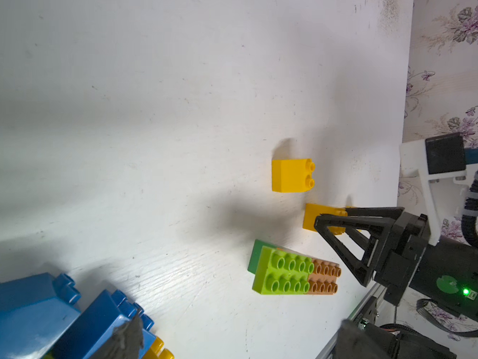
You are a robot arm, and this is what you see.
Input: can u tell if the lime-and-brown strip seen at x=294, y=274 is left or right of gripper
Output: right
Input: Need the left-right offset of the yellow square brick seen at x=314, y=212 wrt the fingertips. (in centimeters) Digits only. Positive means right.
Output: 9.4
Input: If the end effector travels 4.9 cm straight along where it's pointed, does it stop short of the lime-and-brown strip seen at x=294, y=274? Reply YES or NO.
Output: YES
Input: After going 10 cm forward, am I still short of the yellow square brick seen at x=314, y=212? Reply YES or NO.
Output: YES
